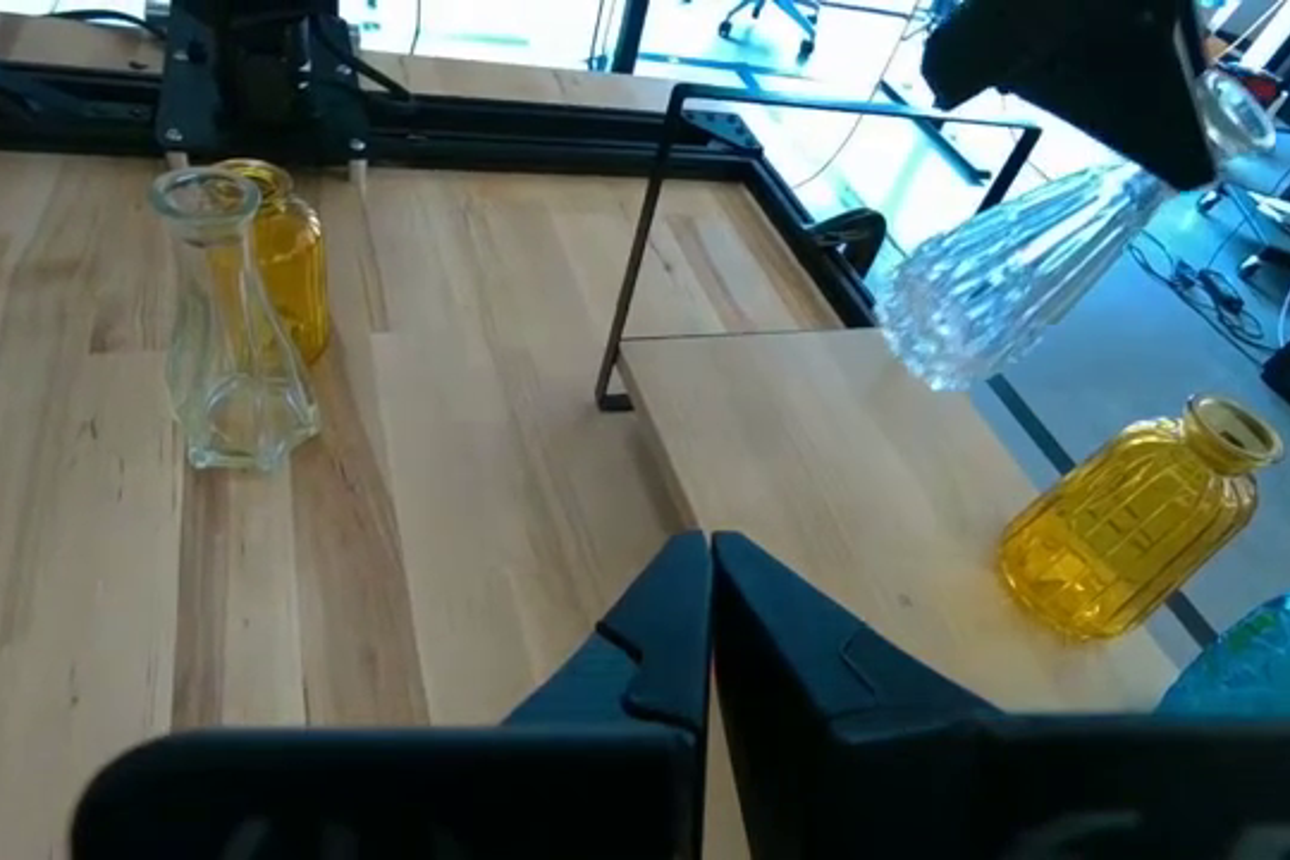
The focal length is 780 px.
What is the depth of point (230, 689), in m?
0.289
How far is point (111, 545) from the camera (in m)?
0.314
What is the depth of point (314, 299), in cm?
38.5
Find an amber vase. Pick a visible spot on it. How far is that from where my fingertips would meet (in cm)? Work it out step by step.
Where the fingertips would meet: pixel (713, 564), depth ≈ 10.9 cm
Amber vase: pixel (1116, 536), depth ≈ 31.5 cm
Forward = object depth - fingertip depth = 31.5 - 10.9 = 20.6 cm
Right of the fingertips ≈ 18.5 cm
Down from the fingertips ≈ 2.4 cm
Total distance = √(forward² + right² + down²) = √(20.6² + 18.5² + 2.4²) = 27.8 cm
